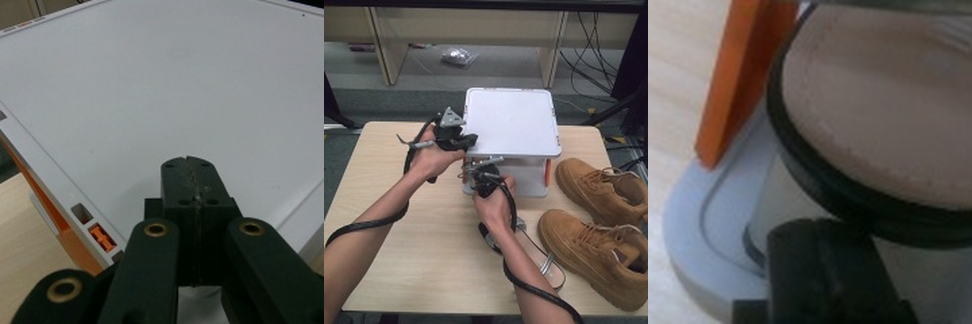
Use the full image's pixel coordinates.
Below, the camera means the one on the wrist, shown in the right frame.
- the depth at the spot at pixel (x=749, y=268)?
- 141 millimetres.
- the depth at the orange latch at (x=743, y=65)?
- 144 millimetres.
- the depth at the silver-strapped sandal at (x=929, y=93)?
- 110 millimetres.
